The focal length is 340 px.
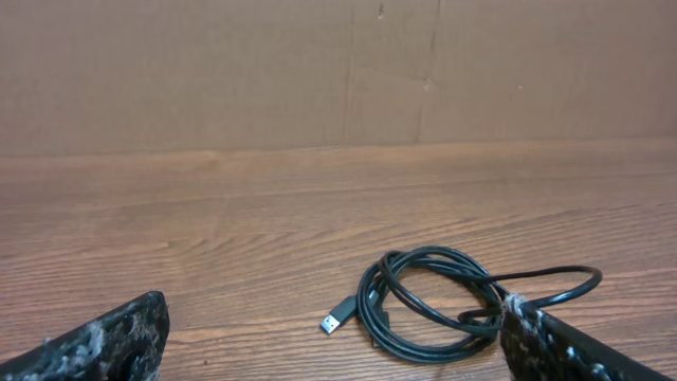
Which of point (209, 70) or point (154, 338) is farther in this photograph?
point (209, 70)

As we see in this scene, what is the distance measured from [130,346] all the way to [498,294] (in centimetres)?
30.5

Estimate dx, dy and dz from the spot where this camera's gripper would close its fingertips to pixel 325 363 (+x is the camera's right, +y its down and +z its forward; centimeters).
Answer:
(-1.0, 9.8, 16.8)

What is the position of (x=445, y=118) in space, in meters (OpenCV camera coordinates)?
(0.202, -0.139, 0.648)

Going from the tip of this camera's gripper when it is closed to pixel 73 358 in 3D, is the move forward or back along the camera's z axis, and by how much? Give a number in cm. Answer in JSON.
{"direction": "back", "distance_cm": 3.3}

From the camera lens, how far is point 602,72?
66.9cm

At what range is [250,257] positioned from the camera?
0.361 meters

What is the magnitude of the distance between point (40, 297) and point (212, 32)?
39.1 centimetres

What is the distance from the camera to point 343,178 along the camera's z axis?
0.521 m

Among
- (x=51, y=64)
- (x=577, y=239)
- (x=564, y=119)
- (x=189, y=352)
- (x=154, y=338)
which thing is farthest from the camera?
(x=564, y=119)

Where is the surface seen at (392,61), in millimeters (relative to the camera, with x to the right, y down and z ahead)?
(91, -219, 579)

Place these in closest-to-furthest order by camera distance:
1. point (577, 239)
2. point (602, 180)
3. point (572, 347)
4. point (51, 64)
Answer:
point (572, 347) < point (577, 239) < point (51, 64) < point (602, 180)

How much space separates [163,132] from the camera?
1.811ft

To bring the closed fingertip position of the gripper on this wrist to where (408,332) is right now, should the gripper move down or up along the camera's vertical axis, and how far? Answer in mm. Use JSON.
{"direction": "down", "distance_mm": 86}

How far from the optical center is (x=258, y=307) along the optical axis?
0.306 meters

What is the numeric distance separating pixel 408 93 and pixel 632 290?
420 mm

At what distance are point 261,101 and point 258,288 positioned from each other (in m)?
0.341

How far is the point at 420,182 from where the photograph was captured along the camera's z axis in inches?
20.55

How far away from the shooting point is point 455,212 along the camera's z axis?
0.455 meters

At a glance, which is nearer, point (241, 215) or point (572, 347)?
point (572, 347)

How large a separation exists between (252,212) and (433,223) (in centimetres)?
22.7

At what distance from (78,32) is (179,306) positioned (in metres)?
0.418

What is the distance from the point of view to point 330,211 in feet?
1.458

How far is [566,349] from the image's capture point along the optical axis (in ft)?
0.227

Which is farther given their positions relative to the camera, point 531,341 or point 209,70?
point 209,70

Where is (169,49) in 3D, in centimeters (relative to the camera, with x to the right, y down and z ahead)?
(-24.7, -20.8, 49.8)

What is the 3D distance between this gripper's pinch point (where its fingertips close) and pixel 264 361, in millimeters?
200
